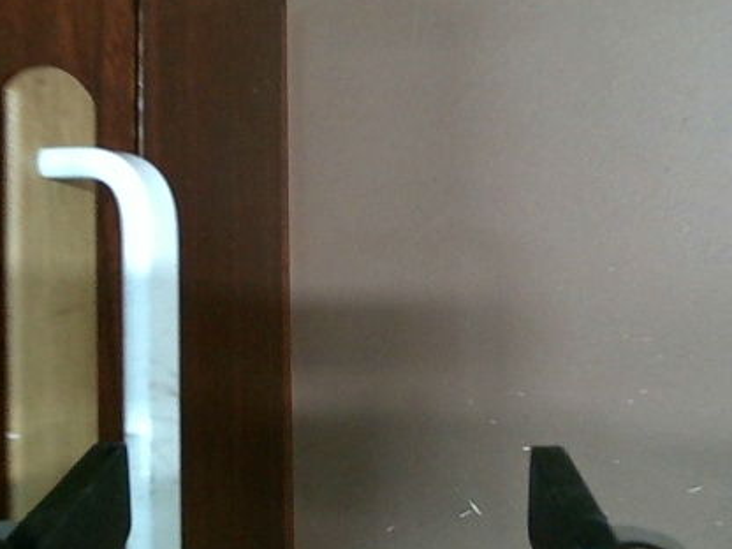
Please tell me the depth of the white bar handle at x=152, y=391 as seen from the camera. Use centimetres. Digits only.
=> 17.1
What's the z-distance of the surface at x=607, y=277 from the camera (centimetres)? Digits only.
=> 27.3
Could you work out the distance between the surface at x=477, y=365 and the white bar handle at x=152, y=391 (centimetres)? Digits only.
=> 15.8
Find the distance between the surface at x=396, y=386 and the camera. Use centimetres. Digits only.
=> 30.6
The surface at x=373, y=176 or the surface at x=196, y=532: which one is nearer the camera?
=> surface at x=196, y=532
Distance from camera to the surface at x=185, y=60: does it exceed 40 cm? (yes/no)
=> No.
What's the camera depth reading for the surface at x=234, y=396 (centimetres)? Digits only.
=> 27.2
